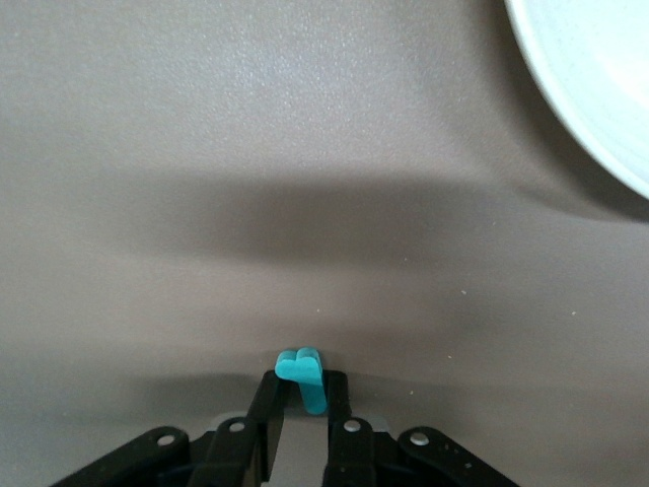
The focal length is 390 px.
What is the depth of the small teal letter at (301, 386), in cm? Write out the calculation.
Physical size ≈ 2.4 cm
Endpoints: (295, 349), (305, 410)
Size in pixels = sqrt((305 - 295)^2 + (410 - 349)^2) = 62 px
Depth = focal length * physical size / size in pixels = 390 * 2.4 / 62 = 15.1 cm
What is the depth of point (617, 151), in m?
0.12
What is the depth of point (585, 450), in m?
0.17
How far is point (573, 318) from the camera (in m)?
0.15
